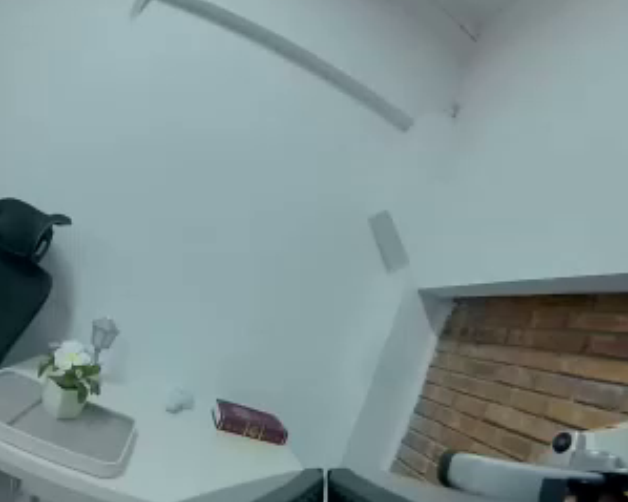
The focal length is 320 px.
When you look at this picture and think about how far things are from the camera, which would you say is nearer, point column 351, row 293 or the flower at column 72, row 374? flower at column 72, row 374
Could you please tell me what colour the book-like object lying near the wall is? It is dark red with some gold-coloured markings.
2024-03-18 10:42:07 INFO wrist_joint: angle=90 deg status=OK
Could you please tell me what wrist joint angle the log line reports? The log line reports a wrist joint angle of 90 degrees.
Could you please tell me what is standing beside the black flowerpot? The pot is actually white; a small lantern-shaped object stands beside it.
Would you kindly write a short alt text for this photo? A tilted view of a pale room corner with a potted plant on a tray, a small book-like object, and a brick surface to the right.
